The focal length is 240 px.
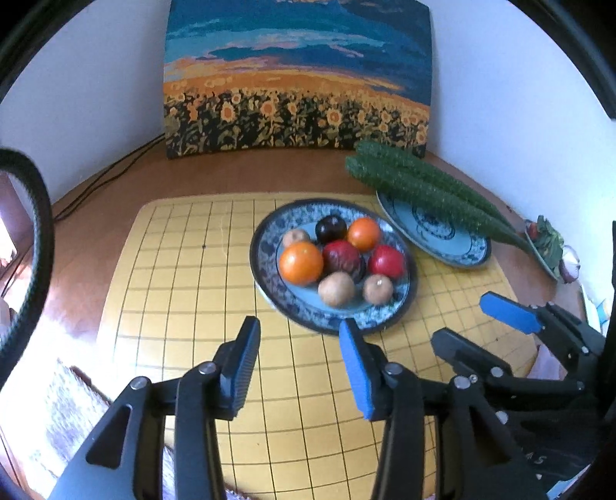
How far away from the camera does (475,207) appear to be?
0.224m

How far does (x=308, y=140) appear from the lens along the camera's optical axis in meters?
0.345

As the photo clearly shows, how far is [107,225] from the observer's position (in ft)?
0.691

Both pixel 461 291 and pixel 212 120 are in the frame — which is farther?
pixel 212 120

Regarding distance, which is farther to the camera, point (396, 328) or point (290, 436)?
point (396, 328)

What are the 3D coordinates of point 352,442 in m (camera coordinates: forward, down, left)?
(0.117, 0.117, -0.036)

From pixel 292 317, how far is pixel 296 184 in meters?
0.186

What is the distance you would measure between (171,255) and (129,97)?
0.327 metres

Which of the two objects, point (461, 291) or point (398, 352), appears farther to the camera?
point (461, 291)

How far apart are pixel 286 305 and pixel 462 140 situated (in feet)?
1.747

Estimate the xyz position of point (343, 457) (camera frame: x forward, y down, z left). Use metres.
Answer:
(0.110, 0.125, -0.030)

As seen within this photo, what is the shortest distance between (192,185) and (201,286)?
15.7cm

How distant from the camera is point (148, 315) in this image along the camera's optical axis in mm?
154

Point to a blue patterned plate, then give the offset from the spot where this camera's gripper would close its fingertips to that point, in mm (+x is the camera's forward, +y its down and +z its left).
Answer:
(268,277), offset (49, -23, 22)

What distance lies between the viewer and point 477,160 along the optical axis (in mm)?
380

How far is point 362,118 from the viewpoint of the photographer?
34.0 centimetres

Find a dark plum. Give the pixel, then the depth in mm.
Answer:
[330, 227], 193 mm

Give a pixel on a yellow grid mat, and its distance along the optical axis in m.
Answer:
[185,293], 0.171 m

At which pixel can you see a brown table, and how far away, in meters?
(96, 270), 0.172 meters

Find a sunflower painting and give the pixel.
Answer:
(297, 76)

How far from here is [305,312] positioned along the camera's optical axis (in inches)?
6.53

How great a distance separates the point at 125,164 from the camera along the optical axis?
0.294 meters
